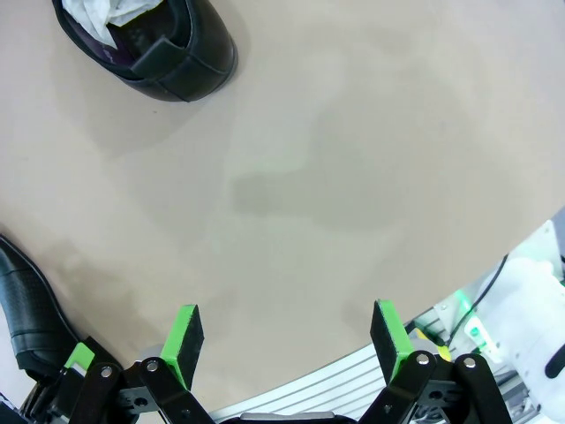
Of the two, the spot at (78, 15) and the spot at (397, 142), the farther is the spot at (397, 142).
Of the two, the spot at (322, 127) and the spot at (236, 350), the farther is the spot at (236, 350).
The distance between the lens and the spot at (433, 172) is 24.5 centimetres.
From where the picture was taken, the spot at (264, 199) is about 26.2 centimetres away.
The distance between the lens and the spot at (44, 367) is 25.5 centimetres.
distance from the spot at (44, 367) to the spot at (322, 127) is roughly 37.7 centimetres
Straight-line distance, the spot at (433, 172) to the spot at (78, 15): 29.0 centimetres.
